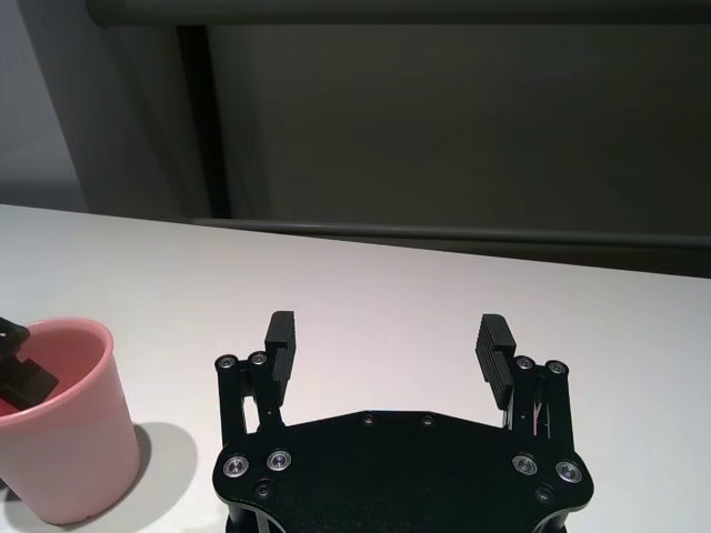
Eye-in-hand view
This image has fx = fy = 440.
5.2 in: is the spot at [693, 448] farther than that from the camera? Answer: yes
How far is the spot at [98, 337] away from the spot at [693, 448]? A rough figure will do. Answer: 13 in
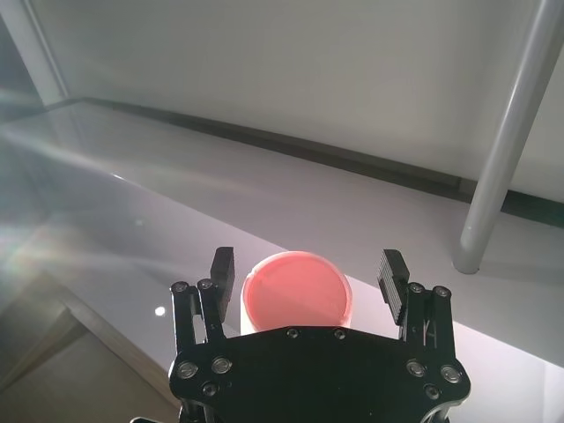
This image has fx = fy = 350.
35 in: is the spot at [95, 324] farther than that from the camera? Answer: yes
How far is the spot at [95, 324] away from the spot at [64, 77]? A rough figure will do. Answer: 48 in
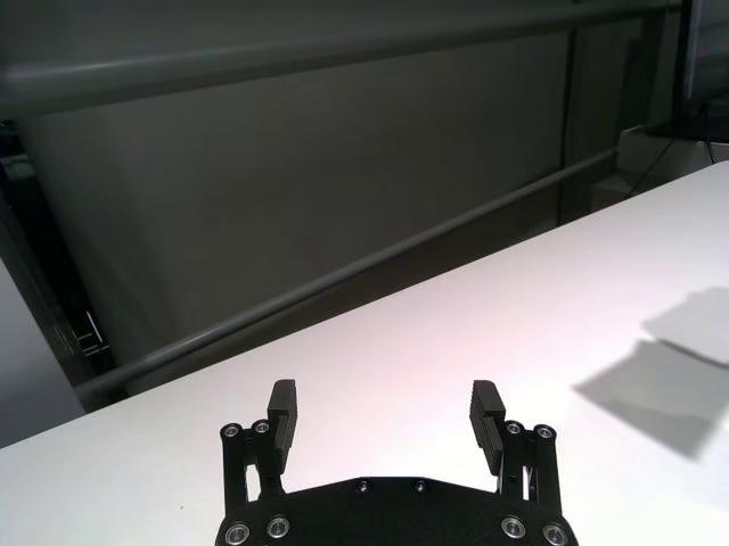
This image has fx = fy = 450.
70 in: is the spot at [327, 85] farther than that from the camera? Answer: no
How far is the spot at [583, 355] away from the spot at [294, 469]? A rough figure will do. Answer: 9 in
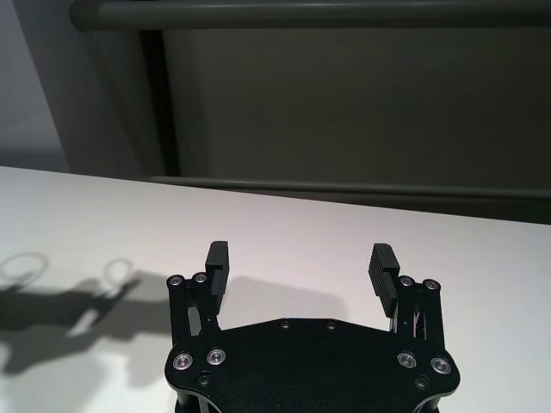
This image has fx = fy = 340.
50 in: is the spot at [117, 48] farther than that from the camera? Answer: no
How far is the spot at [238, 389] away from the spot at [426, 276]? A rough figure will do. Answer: 11 in
